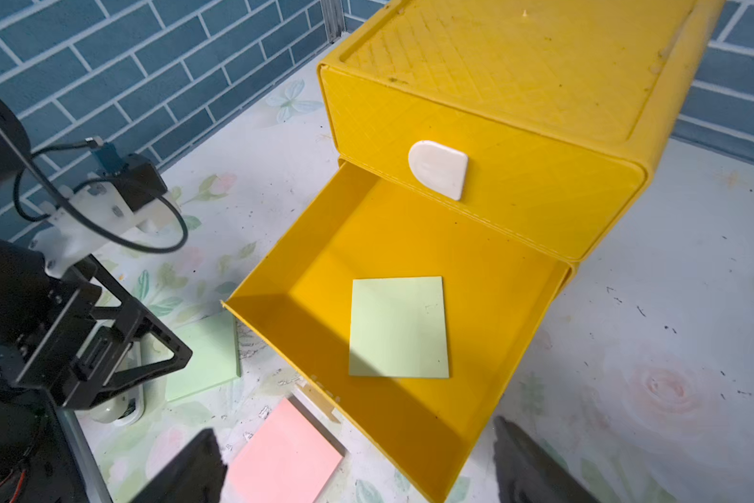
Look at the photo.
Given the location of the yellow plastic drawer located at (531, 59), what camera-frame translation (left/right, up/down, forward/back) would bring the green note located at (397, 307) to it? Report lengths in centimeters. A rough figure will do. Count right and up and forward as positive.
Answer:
(6, 14, -9)
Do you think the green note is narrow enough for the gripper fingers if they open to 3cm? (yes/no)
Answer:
no
